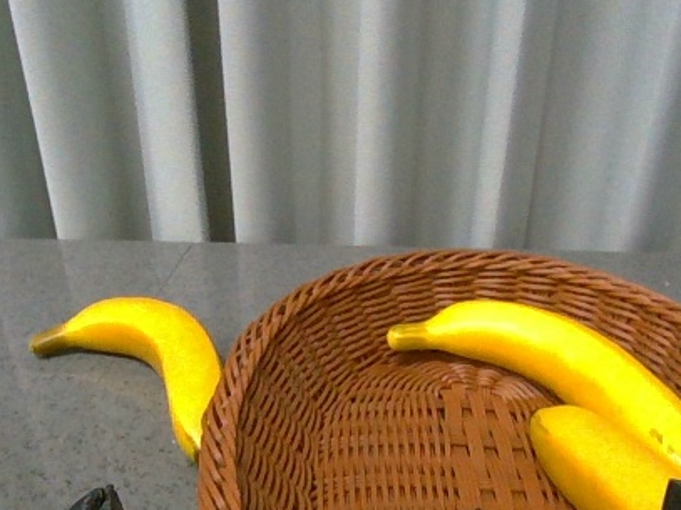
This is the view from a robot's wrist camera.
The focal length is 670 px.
From the camera's view, does the basket banana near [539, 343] add to the count of things on the gripper's left side?
no
In which direction, left or right, would the basket banana travel across the frame if it were taken away from the middle?
right
